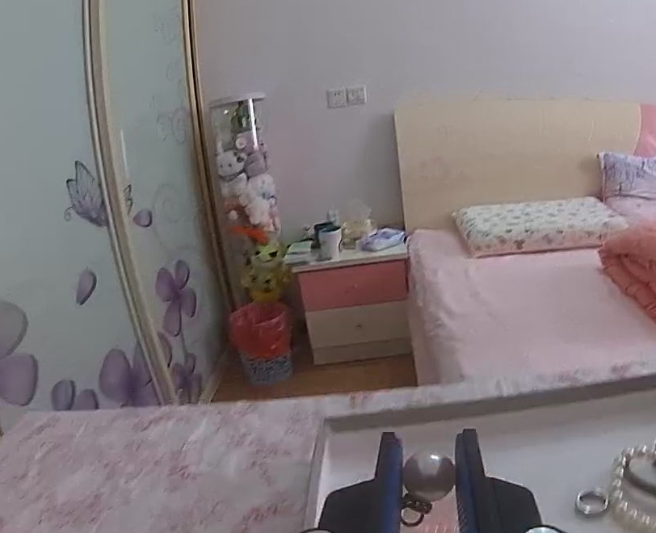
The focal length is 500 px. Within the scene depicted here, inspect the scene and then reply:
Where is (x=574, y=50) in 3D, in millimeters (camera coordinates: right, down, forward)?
(1101, -1067, 1986)

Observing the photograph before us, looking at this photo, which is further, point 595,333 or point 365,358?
point 365,358

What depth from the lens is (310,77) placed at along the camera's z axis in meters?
2.159

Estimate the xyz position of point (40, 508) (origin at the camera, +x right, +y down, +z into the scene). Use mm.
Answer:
(-264, 194, 344)

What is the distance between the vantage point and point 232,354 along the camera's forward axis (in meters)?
2.328

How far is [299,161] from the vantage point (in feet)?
7.411

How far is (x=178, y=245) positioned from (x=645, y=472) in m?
1.881

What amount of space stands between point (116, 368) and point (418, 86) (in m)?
1.680

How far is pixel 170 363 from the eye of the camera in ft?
5.647

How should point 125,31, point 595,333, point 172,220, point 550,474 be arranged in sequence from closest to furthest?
point 550,474, point 595,333, point 125,31, point 172,220

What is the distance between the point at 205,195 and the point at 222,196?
0.091m

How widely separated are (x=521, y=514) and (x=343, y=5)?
7.670ft

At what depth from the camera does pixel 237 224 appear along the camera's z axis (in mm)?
2174

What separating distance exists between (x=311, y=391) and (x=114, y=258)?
3.065 ft

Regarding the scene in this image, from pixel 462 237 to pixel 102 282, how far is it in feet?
4.600

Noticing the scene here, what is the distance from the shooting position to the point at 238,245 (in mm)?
2200

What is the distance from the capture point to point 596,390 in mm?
342

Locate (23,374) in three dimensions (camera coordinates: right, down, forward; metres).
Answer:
(-0.717, 0.215, 0.973)

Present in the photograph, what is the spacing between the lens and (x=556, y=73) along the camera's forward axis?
6.658 feet

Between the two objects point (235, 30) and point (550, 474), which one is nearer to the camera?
point (550, 474)

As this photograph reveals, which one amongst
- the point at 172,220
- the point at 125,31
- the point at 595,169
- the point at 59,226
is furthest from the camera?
the point at 595,169

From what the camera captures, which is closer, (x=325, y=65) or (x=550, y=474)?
(x=550, y=474)

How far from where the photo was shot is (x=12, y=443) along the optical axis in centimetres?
45.7
